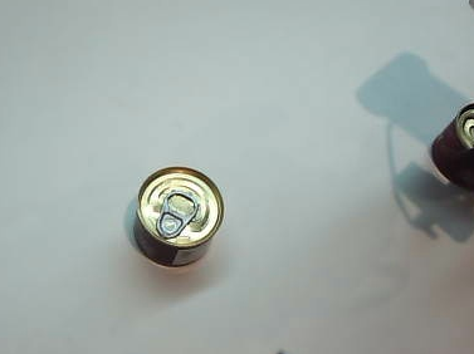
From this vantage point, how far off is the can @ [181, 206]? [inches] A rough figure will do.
Approximately 13 in.
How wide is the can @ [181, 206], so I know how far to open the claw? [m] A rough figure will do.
Around 0.05 m, I'd say.
